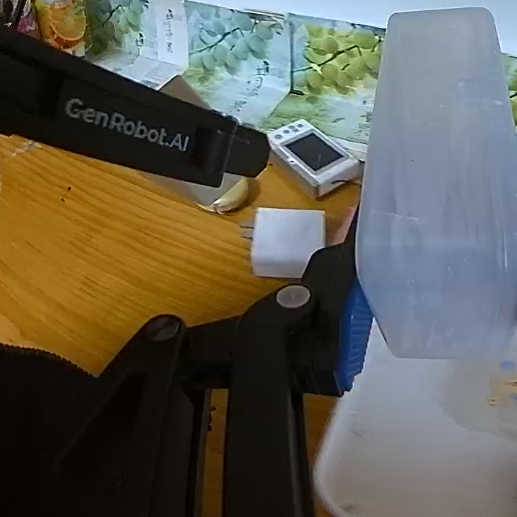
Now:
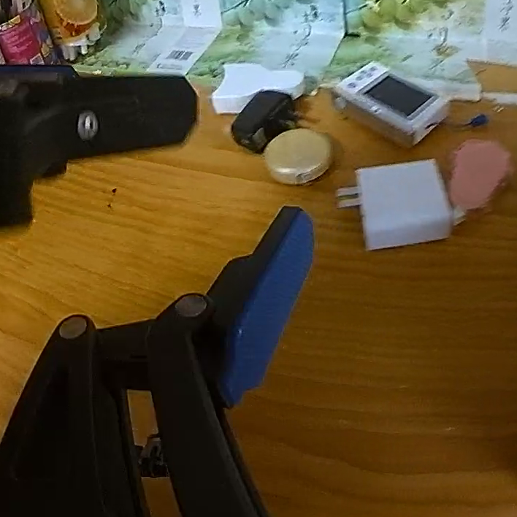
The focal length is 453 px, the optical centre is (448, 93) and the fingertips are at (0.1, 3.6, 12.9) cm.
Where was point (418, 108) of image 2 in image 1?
[327, 165]
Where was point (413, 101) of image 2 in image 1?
[326, 159]
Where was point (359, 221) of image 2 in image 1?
[249, 250]
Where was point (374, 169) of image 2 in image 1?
[270, 210]
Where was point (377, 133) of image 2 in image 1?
[291, 181]
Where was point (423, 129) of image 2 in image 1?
[327, 184]
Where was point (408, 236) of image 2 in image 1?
[288, 270]
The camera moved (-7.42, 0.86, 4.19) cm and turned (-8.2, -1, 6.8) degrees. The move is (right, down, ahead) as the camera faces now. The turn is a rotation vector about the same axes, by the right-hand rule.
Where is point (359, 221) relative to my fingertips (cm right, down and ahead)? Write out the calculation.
In image 1: (249, 250)
Lens distortion: too large to triangulate
Depth: about 30.7 cm
Right of the camera: about -6.3 cm
Down from the camera: about 9.1 cm
From the fingertips = (right, down, depth) - fingertips = (-6.3, 9.1, 30.7) - (0.1, 3.6, 12.9) = (-6.4, 5.5, 17.8) cm
Would closing now pinch that exact spot? no
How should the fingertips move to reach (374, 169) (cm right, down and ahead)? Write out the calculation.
In image 1: (270, 210)
Lens distortion: too large to triangulate
Depth: about 30.6 cm
Right of the camera: about -5.1 cm
Down from the camera: about 5.3 cm
From the fingertips = (right, down, depth) - fingertips = (-5.1, 5.3, 30.6) - (0.1, 3.6, 12.9) = (-5.2, 1.7, 17.7) cm
Would closing now pinch that exact spot? no
